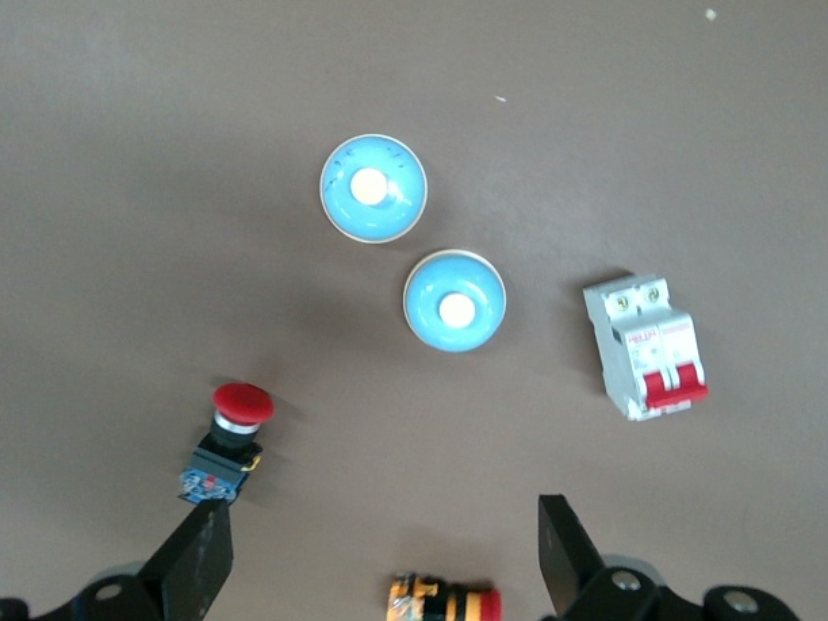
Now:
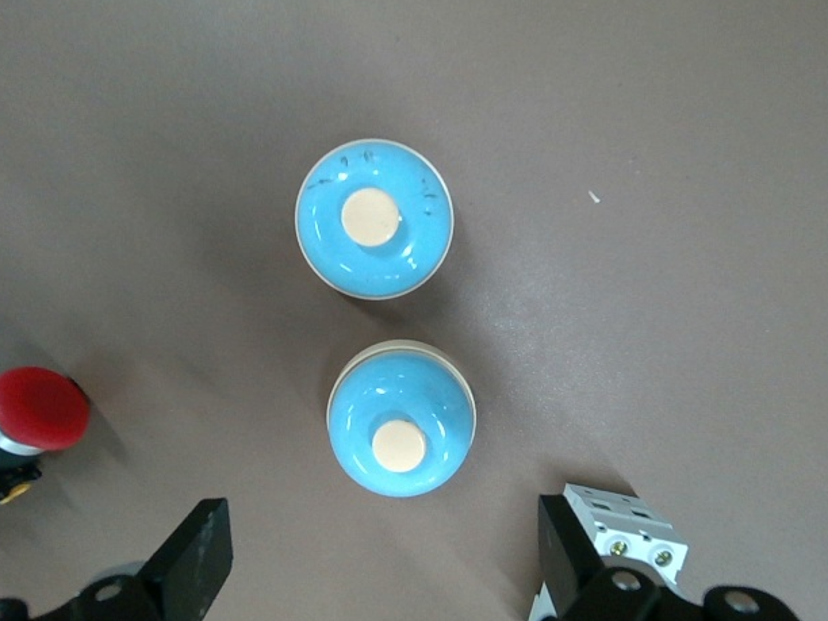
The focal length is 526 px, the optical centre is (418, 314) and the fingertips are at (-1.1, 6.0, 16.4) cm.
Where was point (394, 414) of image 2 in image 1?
[444, 294]
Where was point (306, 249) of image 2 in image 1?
[342, 227]
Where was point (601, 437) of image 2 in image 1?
[589, 248]
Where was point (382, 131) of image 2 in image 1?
[349, 133]
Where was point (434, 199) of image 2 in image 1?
[401, 156]
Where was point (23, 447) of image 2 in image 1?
[244, 427]
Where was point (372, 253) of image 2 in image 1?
[382, 207]
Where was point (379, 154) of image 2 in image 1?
[355, 148]
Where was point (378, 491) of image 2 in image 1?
[462, 348]
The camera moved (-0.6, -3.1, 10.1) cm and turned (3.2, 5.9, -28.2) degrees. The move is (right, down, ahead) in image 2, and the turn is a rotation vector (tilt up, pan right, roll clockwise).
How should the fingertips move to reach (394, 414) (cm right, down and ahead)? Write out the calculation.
Same point in image 1: (444, 294)
Lens distortion: small
Corrected for the turn = (444, 294) rotated by (-3.2, -5.9, 28.2) degrees = (391, 324)
Shift in y = 324 − 414 = -90 px
Pixels from centre = 324 − 314 = 10 px
Depth = (focal length × move down − pixels from centre × move ahead) ÷ shift = (526 × (-3.1) − 10 × 10.1) ÷ (-90) = (-1630.6 − 101) ÷ (-90) = -1731.6 ÷ (-90) = 19.2 cm
Right of the camera = (x − centre x) × depth ÷ focal length = (394 − 418) × 19.2 ÷ 526 = -0.9 cm
Down from the camera = (y − centre y) × depth ÷ focal length = (414 − 314) × 19.2 ÷ 526 = 3.7 cm
From the fingertips = (right, down, depth) − fingertips = (-0.9, 3.7, 19.2) − (-1.1, 6.0, 16.4) = (0.2, -2.3, 2.8) cm
Is that point where the fingertips would close? no
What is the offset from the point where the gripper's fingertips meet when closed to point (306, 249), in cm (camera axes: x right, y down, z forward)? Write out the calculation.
Same point in image 1: (342, 227)
Lens distortion: small
Corrected for the turn = (342, 227) rotated by (-3.2, -5.9, 28.2) degrees = (333, 216)
Shift in y = 216 − 249 = -33 px
Pixels from centre = 216 − 314 = -98 px
Depth = (focal length × move down − pixels from centre × move ahead) ÷ shift = (526 × (-3.1) − (-98) × 10.1) ÷ (-33) = (-1630.6 − (-989.8)) ÷ (-33) = -640.8 ÷ (-33) = 19.4 cm
Right of the camera = (x − centre x) × depth ÷ focal length = (306 − 418) × 19.4 ÷ 526 = -4.1 cm
Down from the camera = (y − centre y) × depth ÷ focal length = (249 − 314) × 19.4 ÷ 526 = -2.4 cm
From the fingertips = (right, down, depth) − fingertips = (-4.1, -2.4, 19.4) − (-1.1, 6.0, 16.4) = (-3.0, -8.4, 3.0) cm
Is that point where the fingertips would close? no
